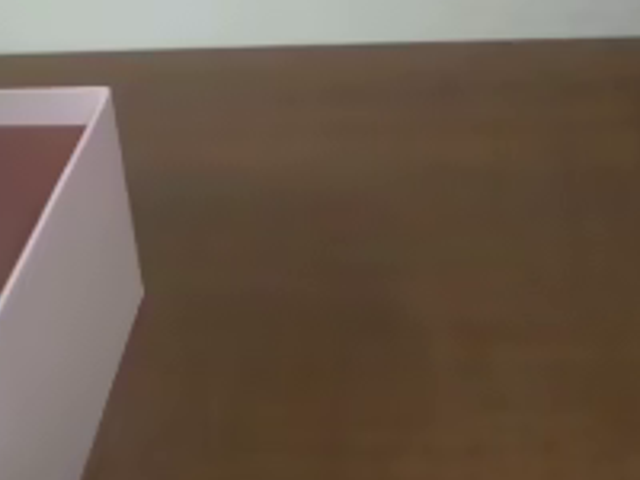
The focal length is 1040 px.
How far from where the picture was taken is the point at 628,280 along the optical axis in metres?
0.415

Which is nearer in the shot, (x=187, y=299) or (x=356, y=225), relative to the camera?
(x=187, y=299)

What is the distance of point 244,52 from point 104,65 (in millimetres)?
86

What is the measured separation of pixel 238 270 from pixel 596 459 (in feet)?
0.532

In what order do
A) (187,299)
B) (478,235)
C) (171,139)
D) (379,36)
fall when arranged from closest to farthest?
(187,299)
(478,235)
(171,139)
(379,36)

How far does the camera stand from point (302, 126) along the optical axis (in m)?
0.538

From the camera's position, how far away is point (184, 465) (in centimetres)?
34.3

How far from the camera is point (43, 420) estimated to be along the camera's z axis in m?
0.303

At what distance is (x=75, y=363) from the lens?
1.083 ft

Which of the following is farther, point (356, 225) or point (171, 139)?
point (171, 139)

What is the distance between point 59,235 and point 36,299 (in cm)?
2.6

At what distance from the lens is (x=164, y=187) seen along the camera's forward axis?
49.4 cm

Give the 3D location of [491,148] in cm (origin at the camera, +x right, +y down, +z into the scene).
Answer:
(8.2, -4.5, 50.9)

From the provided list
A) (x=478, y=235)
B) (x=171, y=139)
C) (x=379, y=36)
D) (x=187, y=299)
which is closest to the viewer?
(x=187, y=299)

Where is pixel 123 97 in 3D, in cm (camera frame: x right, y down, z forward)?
(-11.2, -8.1, 58.0)

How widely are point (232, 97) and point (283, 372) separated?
0.234m

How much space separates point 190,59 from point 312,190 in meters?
0.176

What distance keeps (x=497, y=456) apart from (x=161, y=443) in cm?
11.0

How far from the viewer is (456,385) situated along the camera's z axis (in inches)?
14.53

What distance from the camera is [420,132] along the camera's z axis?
52.5 centimetres

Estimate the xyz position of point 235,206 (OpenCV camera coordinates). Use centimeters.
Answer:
(-3.9, -1.6, 47.4)

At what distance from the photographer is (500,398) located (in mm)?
364

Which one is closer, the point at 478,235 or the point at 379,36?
the point at 478,235
